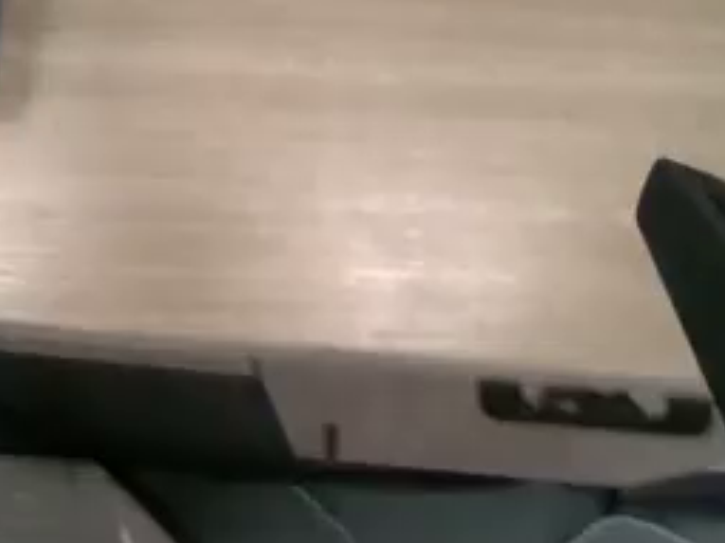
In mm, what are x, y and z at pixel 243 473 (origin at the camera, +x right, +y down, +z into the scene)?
(-140, 233, 1076)

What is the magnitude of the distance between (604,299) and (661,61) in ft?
0.348

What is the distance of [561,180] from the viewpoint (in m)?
0.386

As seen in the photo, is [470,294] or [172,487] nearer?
[470,294]

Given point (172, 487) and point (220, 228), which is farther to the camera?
point (172, 487)

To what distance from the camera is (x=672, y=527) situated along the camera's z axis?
113.3 cm

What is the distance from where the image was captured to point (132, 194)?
0.372 metres

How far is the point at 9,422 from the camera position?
1.013 metres

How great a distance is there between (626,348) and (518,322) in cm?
4.0

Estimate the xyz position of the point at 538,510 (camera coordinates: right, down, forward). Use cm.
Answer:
(19.4, 27.2, 112.2)

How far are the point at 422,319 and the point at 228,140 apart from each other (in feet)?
0.350

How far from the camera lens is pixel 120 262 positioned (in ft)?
1.190

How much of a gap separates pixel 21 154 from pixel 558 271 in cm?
22.2

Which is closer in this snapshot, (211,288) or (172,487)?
(211,288)

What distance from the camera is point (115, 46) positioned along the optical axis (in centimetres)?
39.1

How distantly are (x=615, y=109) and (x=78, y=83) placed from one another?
0.730 ft

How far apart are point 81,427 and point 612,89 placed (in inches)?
30.30

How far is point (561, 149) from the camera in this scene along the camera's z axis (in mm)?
390

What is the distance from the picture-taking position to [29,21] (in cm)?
39.3

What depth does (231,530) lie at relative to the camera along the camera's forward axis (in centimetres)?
107.6

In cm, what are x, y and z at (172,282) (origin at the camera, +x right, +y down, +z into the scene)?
(-7.6, 0.4, 36.2)
